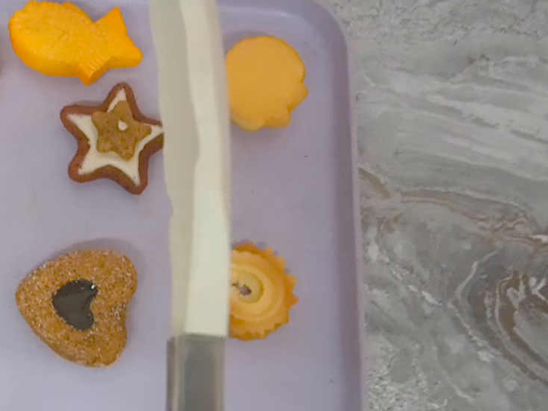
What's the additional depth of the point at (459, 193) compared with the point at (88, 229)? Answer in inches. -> about 2.9 inches
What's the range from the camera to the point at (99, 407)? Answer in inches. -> about 7.8 inches
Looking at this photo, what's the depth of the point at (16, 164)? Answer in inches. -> about 8.6 inches
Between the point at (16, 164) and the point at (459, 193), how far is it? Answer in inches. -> about 8.5 inches
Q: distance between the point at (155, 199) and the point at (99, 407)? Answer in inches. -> about 3.7 inches
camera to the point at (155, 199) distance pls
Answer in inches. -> about 9.3 inches
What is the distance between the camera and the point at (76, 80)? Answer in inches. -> about 9.5 inches
